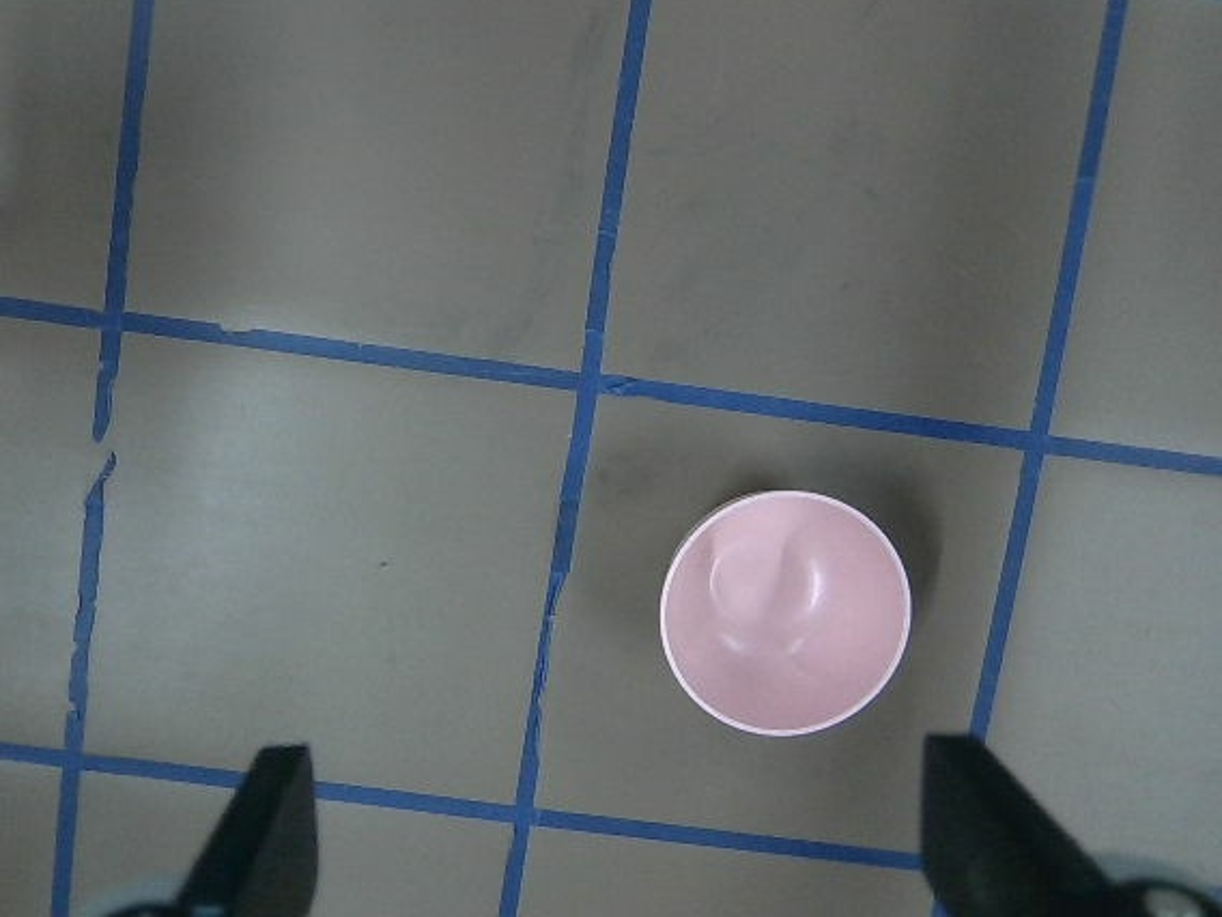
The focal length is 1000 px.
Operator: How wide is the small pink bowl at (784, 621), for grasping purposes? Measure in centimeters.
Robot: 11.7
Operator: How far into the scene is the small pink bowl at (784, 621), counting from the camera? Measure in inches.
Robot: 20.7
